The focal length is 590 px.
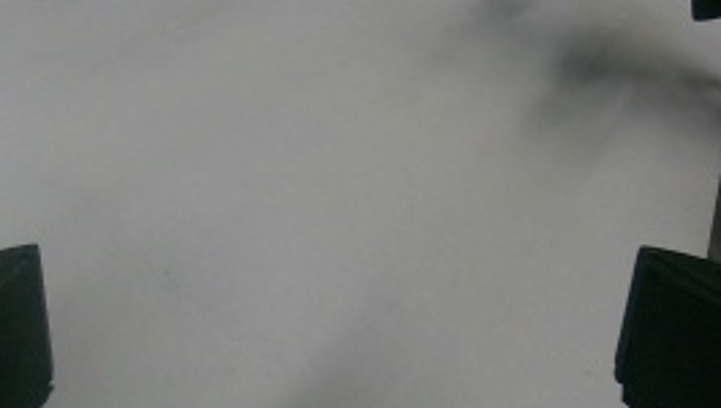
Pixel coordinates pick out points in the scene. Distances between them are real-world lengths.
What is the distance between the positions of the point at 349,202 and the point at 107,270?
0.328 ft

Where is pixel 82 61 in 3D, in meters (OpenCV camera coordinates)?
(-0.121, -0.062, 0.245)

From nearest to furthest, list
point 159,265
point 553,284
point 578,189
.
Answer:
point 159,265 < point 553,284 < point 578,189

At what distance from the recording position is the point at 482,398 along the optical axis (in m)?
0.201

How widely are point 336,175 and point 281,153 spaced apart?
0.025 meters

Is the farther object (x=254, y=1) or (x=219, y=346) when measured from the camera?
(x=254, y=1)

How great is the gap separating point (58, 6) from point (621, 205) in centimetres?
28.4

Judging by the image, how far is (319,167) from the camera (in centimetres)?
25.1

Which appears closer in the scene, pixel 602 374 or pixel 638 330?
pixel 638 330

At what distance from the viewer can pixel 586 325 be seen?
0.788 ft

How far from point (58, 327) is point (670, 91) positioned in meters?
0.385

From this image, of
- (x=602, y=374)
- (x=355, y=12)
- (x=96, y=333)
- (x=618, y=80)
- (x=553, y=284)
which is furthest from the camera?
(x=618, y=80)

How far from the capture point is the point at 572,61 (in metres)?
0.392

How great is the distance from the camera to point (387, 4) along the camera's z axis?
1.203 feet

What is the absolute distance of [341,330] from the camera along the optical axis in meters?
0.199

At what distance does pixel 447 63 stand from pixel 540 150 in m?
0.072

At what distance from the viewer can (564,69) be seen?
15.02 inches

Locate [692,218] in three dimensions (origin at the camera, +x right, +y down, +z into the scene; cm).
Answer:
(16.1, 0.8, 31.4)

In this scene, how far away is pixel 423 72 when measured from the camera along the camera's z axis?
0.328m

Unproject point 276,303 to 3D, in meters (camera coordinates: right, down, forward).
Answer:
(-0.029, 0.034, 0.198)

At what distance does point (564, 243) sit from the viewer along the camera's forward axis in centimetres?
26.9

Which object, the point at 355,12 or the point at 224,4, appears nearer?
the point at 224,4

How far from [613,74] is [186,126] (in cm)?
28.0
